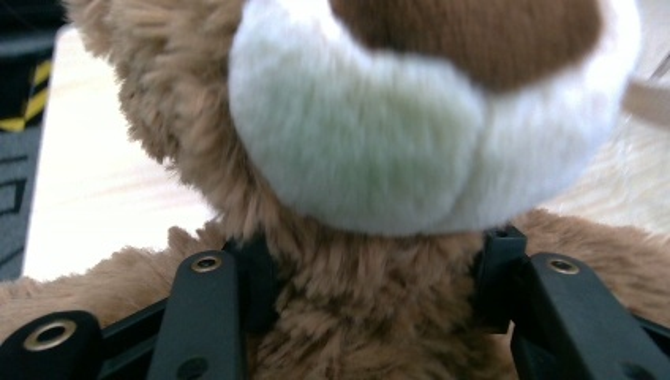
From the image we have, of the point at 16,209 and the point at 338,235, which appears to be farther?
the point at 16,209

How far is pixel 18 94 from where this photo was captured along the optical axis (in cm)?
111.7

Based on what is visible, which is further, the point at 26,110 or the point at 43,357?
the point at 26,110

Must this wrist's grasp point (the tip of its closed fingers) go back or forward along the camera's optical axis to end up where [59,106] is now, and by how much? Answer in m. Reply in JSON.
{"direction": "forward", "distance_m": 0.180}

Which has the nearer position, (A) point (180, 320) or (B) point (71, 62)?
(A) point (180, 320)

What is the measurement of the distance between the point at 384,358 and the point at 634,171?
349mm

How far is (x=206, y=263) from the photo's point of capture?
2.87 inches

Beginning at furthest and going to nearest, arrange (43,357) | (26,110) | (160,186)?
(26,110) > (160,186) > (43,357)

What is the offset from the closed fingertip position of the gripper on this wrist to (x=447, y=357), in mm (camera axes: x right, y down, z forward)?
(16, 30, -37)

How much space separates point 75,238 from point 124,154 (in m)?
0.075

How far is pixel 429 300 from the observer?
2.97 inches

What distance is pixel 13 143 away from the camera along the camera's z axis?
101.3 centimetres

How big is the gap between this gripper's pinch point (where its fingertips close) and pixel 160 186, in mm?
200

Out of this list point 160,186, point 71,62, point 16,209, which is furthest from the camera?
point 16,209

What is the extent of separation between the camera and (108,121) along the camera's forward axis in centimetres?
28.9

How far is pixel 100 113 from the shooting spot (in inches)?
11.56

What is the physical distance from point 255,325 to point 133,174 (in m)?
0.232

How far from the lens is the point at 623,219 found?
0.892 ft

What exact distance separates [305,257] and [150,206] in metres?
0.214

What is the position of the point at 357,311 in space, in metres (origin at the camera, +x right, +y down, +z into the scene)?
(0.005, 0.026, 0.073)

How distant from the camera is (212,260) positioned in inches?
2.87

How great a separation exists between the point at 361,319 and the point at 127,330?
0.045 meters

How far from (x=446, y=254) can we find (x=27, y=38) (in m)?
1.779

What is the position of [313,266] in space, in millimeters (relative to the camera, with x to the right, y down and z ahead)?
(-4, 16, 72)

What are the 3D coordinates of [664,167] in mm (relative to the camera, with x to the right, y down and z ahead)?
(300, -21, 311)

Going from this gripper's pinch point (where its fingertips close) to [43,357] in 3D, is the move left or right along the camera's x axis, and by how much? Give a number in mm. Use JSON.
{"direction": "left", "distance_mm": 53}

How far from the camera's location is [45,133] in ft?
0.904
